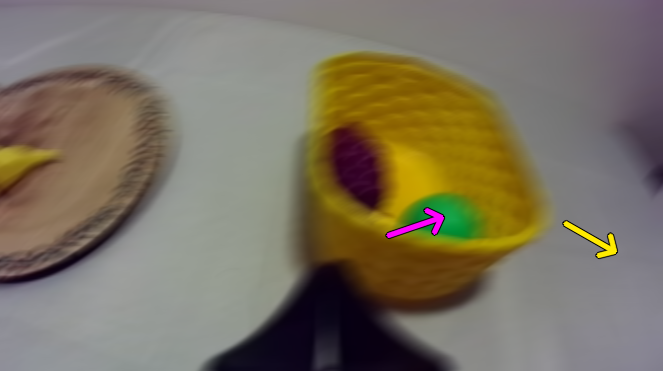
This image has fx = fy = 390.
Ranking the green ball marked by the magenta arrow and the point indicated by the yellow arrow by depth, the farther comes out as the point indicated by the yellow arrow.
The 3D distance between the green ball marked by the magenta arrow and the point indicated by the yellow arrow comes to 11.8 inches.
